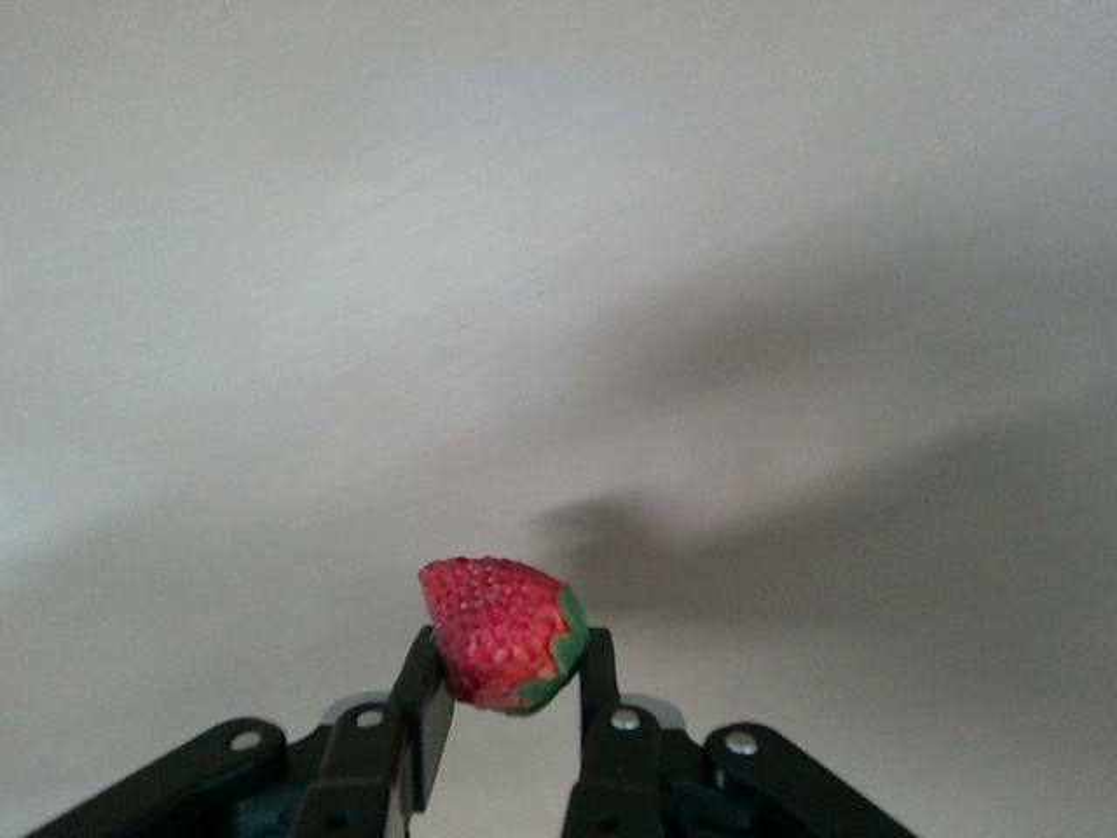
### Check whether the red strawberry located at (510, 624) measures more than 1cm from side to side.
yes

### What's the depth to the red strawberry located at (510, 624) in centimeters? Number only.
13.8

